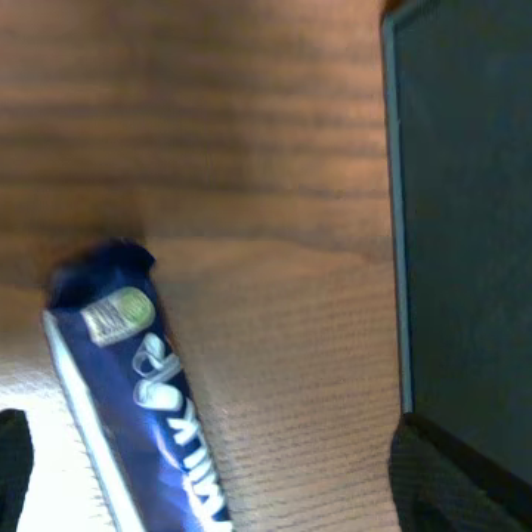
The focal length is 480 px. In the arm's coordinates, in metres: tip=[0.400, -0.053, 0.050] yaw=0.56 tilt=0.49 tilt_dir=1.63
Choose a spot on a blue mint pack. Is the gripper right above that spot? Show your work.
Blue mint pack: pixel (120, 371)
Where the gripper would land: (172, 389)
Gap right in the image ~ -0.014 m
Gap up in the image ~ 0.005 m
Image right, in the arm's axes = (cos(yaw), sin(yaw)) = (cos(0.56), sin(0.56)) = (0.847, 0.531)
Image up, in the arm's axes = (-sin(yaw), cos(yaw)) = (-0.531, 0.847)
Move = gap right * image right + gap up * image up = -0.014 * (0.847, 0.531) + 0.005 * (-0.531, 0.847) = (-0.015, -0.003) m
Goal = tip + move = (0.400, -0.053) + (-0.015, -0.003) = (0.385, -0.056) m
Length of the move = sqrt((-0.015)**2 + (-0.003)**2) = 0.015 m
Lined up (within 0.02 m)? 0.015 < 0.02, so yes
